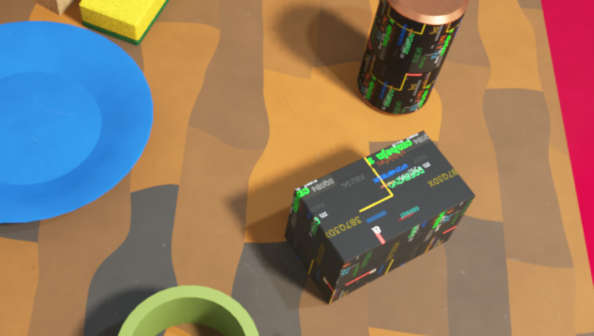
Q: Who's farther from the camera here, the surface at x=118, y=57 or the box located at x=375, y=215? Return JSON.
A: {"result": "surface at x=118, y=57"}
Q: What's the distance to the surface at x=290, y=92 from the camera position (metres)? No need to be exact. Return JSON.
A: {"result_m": 0.66}
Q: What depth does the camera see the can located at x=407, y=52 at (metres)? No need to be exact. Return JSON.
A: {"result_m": 0.59}
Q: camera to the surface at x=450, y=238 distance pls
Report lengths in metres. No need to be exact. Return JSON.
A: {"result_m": 0.60}
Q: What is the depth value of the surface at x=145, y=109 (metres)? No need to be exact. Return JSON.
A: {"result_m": 0.61}
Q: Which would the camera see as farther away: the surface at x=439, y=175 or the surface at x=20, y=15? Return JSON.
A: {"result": "surface at x=20, y=15"}
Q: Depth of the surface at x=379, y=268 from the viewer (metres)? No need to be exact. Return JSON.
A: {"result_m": 0.56}
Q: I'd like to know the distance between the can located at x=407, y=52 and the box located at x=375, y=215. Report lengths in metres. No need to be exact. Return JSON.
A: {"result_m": 0.15}
